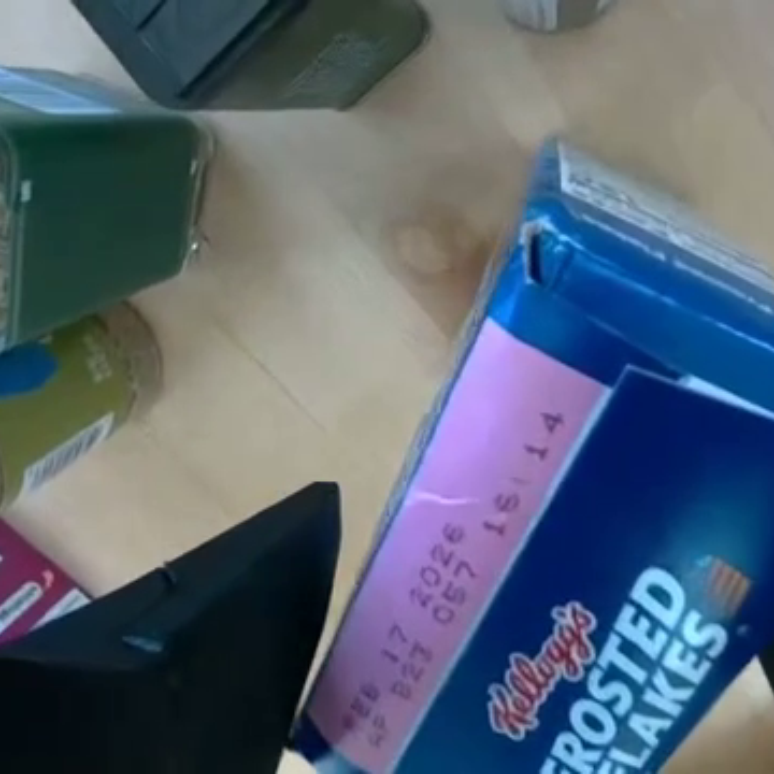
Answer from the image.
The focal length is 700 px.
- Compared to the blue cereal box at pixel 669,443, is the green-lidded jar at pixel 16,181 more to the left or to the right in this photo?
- left
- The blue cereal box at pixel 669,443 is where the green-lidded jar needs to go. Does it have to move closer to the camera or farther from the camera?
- closer
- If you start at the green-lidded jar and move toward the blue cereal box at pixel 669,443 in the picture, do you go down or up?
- down
